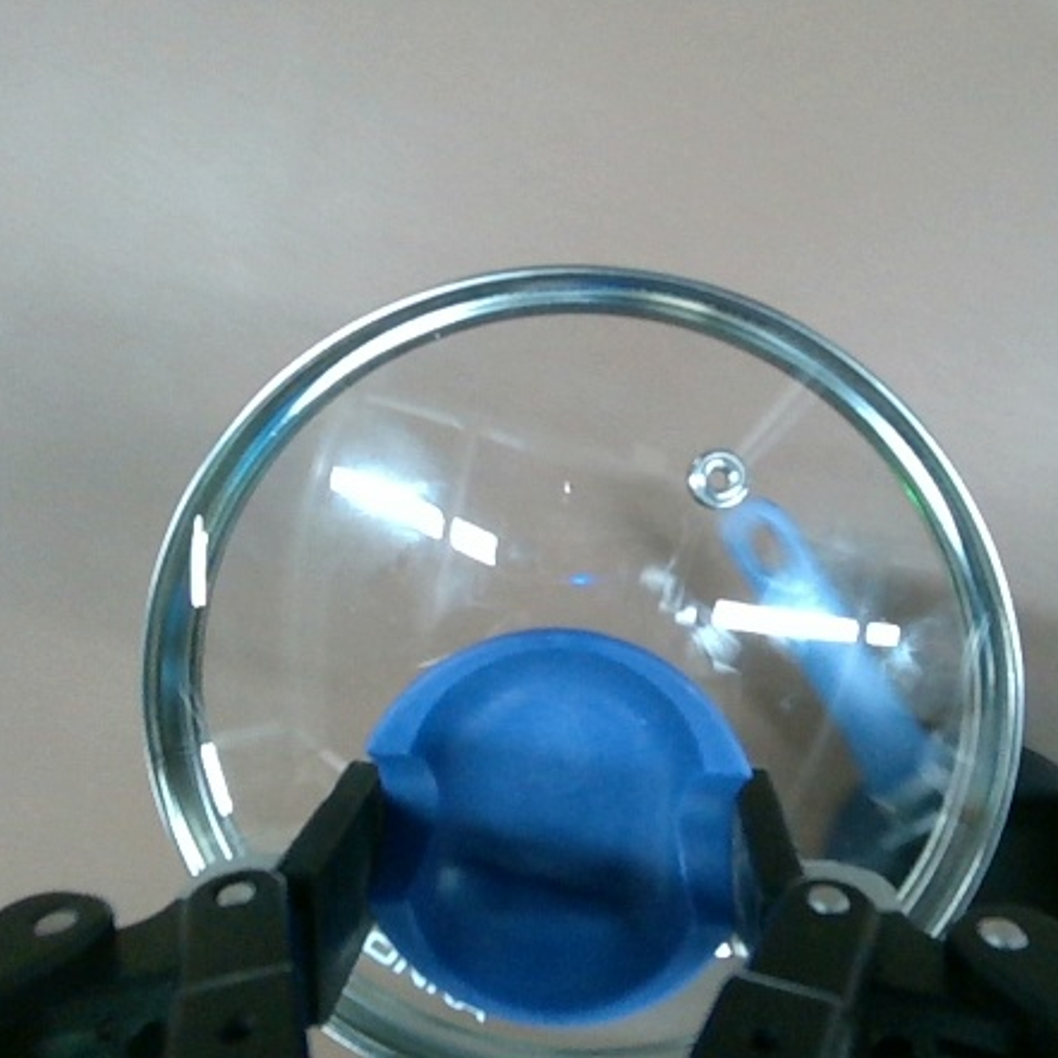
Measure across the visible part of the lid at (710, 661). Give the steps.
Physical span: about 17.5 cm
Edge pixels: (144, 661), (1018, 661)
Span in pixels = 1018 - 144 = 874 px
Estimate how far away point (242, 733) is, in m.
0.205
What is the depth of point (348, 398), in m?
0.259
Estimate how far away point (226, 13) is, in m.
0.470
